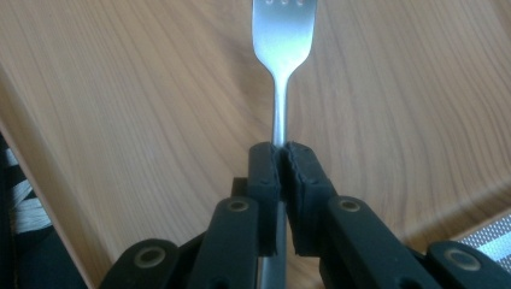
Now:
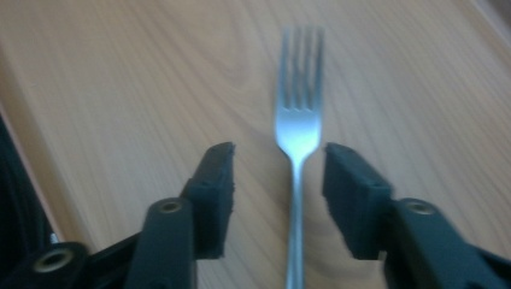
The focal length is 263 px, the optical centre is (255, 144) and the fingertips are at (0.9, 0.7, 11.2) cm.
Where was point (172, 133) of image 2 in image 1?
[131, 30]
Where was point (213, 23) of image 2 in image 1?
out of view
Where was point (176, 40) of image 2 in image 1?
out of view
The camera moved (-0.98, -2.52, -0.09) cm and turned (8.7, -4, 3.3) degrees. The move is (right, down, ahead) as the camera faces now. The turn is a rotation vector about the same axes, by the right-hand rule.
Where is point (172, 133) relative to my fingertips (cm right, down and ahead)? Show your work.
Same point in image 1: (131, 30)
Lens distortion: small
Without the rotation = (131, 30) rotated by (-8.7, 4, -3.3) degrees = (153, 83)
Disparity in y = 83 - 133 = -50 px
Pixels from centre = 83 - 144 = -61 px
Depth = (focal length * move down - pixels from centre * move ahead) / disparity = (263 * (-2.52) - (-61) * (-0.09)) / (-50) = (-662.76 - 5.49) / (-50) = -668.25 / (-50) = 13.4 cm
Right of the camera = (x - centre x) * depth / focal length = (172 - 255) * 13.4 / 263 = -4.2 cm
Down from the camera = (y - centre y) * depth / focal length = (133 - 144) * 13.4 / 263 = -0.6 cm
From the fingertips = (right, down, depth) - fingertips = (-4.2, -0.6, 13.4) - (0.9, 0.7, 11.2) = (-5.1, -1.3, 2.2) cm
Would closing now pinch that exact spot? no
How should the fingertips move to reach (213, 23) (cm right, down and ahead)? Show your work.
Same point in image 1: out of view, so can't triangulate
Estimated depth ~ 15.0 cm
Right of the camera = (x - centre x) * depth / focal length = (213 - 255) * 15.0 / 263 = -2.4 cm
Down from the camera = (y - centre y) * depth / focal length = (23 - 144) * 15.0 / 263 = -6.9 cm
From the fingertips = (right, down, depth) - fingertips = (-2.4, -6.9, 15.0) - (0.9, 0.7, 11.2) = (-3.3, -7.6, 3.8) cm
Would closing now pinch that exact spot? no
